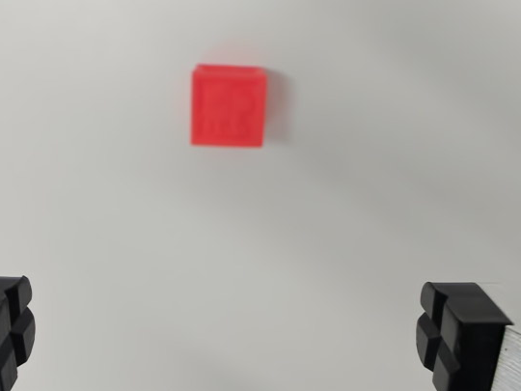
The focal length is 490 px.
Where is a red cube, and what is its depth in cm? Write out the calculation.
Location: (229, 92)
Endpoints: (192, 104), (264, 107)
Size in pixels = √((264 − 192)² + (107 − 104)²) = 72 px
Actual size ≈ 5.3 cm
Depth = focal length × actual size ÷ size in pixels = 490 × 5.3 ÷ 72 = 36.1 cm
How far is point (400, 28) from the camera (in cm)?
39.4
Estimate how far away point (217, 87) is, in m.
0.351
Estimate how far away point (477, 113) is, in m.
0.414
